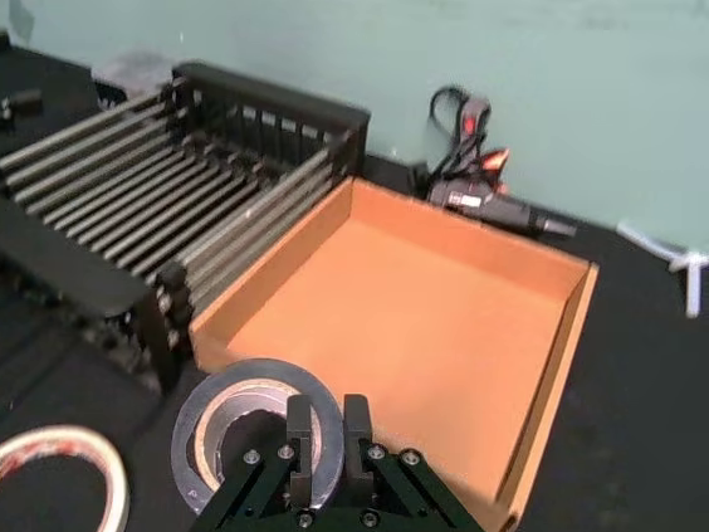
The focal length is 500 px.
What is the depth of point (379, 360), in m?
0.331
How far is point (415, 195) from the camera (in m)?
0.478
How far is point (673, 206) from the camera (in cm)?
40.4
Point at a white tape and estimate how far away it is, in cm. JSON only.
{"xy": [71, 440], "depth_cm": 27.6}
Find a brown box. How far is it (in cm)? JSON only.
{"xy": [420, 308], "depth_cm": 36.6}
